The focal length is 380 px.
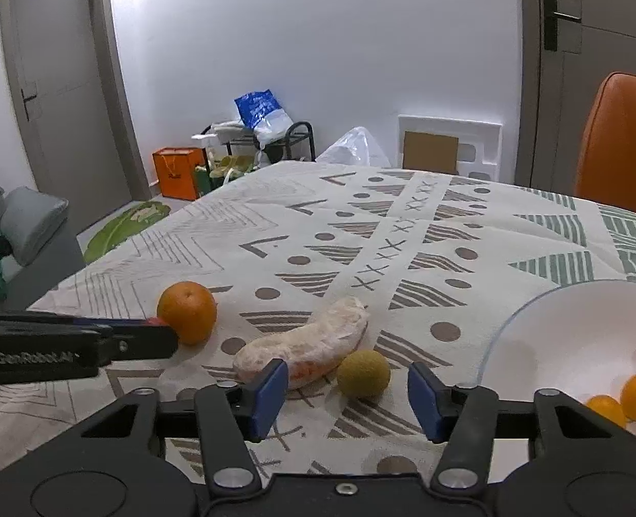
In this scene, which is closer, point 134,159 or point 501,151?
point 501,151

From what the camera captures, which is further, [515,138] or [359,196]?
[515,138]

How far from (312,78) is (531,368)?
1842 millimetres

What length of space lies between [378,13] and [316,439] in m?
1.71

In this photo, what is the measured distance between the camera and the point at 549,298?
183 mm

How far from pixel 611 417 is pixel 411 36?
1.65 metres

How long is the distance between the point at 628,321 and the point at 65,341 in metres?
0.29

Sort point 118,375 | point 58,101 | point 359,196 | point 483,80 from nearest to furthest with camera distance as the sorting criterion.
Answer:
point 118,375, point 359,196, point 483,80, point 58,101

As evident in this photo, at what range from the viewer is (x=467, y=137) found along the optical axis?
4.823 ft

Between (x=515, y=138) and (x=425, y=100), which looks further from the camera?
(x=425, y=100)

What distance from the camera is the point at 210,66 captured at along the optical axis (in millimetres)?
1992

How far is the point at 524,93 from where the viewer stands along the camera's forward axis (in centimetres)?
126.3

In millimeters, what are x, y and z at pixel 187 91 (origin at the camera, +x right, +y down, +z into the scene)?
(-840, -1065, 2175)

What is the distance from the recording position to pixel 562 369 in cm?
16.9

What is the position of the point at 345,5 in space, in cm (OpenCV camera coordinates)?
(10.2, -114.9, 145.7)

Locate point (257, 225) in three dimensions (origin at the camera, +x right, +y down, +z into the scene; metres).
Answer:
(-0.061, -0.033, 0.379)

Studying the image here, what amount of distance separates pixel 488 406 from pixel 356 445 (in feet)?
0.36

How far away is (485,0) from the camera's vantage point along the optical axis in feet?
3.78

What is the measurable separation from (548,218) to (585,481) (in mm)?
339

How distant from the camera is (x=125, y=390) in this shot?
215 mm

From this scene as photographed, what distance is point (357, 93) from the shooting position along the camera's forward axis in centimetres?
166.3

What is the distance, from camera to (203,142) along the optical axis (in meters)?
1.97

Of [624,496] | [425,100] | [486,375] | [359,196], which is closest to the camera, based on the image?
[624,496]
